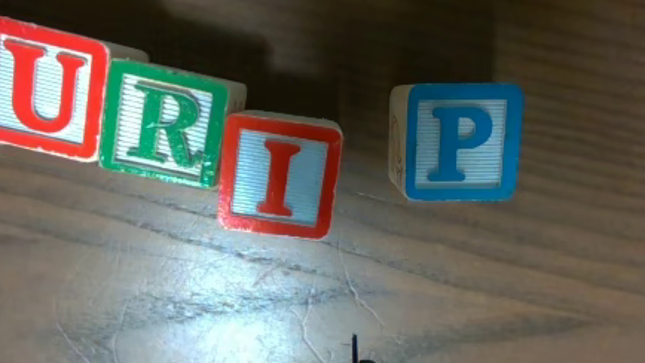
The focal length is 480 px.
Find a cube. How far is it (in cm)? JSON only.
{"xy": [170, 104], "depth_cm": 12.0}
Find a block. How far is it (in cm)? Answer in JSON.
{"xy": [283, 146], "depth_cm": 12.3}
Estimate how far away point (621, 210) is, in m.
0.16
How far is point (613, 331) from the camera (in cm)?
17.4
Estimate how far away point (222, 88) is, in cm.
11.9
